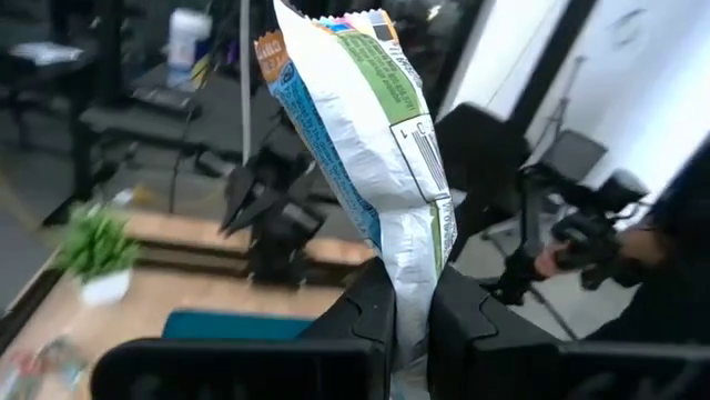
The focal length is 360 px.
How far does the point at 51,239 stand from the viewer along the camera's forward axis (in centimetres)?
177.3

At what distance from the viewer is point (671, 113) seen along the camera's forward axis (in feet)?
8.28

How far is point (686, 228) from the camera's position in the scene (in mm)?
572

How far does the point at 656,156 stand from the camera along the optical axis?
2608 millimetres

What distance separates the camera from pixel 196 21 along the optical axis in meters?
1.09

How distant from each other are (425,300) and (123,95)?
1075 millimetres

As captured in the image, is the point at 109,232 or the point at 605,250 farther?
the point at 605,250

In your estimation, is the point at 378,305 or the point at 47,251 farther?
the point at 47,251

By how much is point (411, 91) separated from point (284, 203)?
38.0 cm

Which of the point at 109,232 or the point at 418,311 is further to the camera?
the point at 109,232

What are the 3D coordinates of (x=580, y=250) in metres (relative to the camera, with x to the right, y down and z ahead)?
(0.392, 0.082, 0.625)

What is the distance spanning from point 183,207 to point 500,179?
1.91 m

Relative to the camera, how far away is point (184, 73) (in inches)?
45.31

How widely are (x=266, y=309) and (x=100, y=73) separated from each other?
0.71 meters

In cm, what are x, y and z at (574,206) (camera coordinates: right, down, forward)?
(42.1, 0.4, 69.4)

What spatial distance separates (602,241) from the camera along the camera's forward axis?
609mm

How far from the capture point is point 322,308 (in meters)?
0.73

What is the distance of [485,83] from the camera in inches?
123.62

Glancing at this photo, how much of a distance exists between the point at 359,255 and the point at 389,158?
86.3 centimetres

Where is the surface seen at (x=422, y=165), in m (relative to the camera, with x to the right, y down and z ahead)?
(0.015, -0.009, 0.086)

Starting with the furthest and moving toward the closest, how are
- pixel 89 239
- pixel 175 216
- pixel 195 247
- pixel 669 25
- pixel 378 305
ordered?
1. pixel 669 25
2. pixel 175 216
3. pixel 195 247
4. pixel 89 239
5. pixel 378 305

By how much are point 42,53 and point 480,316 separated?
84.64 inches

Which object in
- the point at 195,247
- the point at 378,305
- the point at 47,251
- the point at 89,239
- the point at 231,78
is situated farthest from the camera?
the point at 47,251
